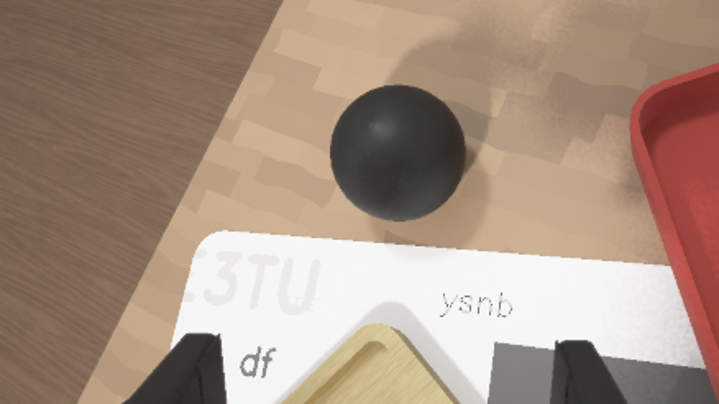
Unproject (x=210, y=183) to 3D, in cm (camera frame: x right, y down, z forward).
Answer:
(-7.6, -1.0, 34.0)

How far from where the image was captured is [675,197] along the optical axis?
238mm

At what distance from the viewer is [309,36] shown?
343mm

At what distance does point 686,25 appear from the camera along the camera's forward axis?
26.0cm

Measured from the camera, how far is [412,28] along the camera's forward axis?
1.042 ft

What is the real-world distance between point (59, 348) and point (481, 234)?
1106 millimetres

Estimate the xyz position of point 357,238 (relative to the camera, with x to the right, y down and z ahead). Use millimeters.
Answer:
(-1, 17, 294)

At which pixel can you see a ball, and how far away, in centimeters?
[398,153], 23.8 centimeters

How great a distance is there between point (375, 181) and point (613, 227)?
98 millimetres

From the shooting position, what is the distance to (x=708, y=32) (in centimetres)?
25.6

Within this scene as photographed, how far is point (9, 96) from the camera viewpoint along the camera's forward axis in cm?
146.0

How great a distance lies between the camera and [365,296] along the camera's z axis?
284 millimetres

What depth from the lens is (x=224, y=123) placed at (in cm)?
34.8
